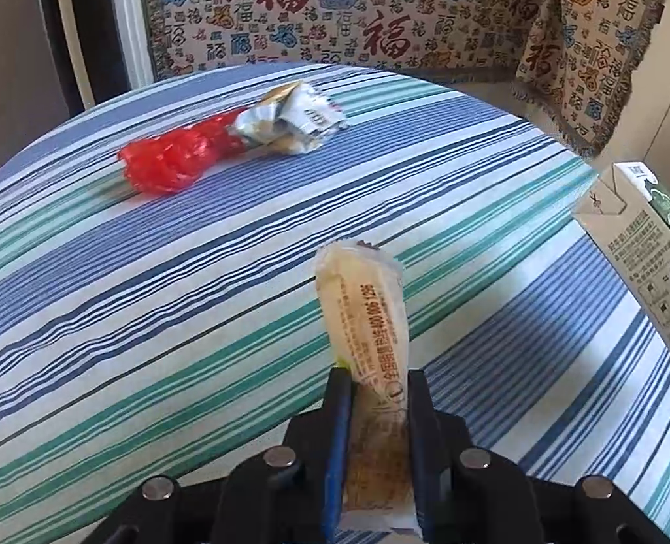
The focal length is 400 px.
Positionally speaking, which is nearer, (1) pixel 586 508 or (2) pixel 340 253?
(1) pixel 586 508

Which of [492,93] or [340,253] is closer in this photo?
[340,253]

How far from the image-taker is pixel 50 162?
30.1 centimetres

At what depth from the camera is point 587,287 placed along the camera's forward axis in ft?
0.73

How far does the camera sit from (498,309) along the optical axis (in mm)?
210

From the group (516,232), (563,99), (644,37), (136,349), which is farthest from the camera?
(563,99)

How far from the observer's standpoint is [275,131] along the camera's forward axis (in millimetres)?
259

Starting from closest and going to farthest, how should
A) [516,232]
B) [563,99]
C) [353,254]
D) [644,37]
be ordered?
[353,254] < [516,232] < [644,37] < [563,99]

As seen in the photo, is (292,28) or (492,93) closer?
(292,28)

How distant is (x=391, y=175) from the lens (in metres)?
0.29

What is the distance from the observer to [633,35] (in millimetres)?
571

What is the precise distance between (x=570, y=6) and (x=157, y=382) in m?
1.06

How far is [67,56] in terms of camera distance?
2.085ft

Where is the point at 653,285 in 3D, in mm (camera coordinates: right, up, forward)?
(140, -6, 136)

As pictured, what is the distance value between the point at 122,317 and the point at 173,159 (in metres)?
0.11

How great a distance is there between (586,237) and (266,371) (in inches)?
9.42

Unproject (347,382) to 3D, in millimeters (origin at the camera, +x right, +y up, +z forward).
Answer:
(3, -30, 105)

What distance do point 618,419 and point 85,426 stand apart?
0.901 ft

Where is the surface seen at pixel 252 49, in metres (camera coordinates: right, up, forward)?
(-0.197, 0.499, 0.793)

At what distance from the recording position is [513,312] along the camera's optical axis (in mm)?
209

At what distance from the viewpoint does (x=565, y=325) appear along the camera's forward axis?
203mm

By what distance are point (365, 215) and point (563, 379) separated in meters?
0.16

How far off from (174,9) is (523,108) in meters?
1.01
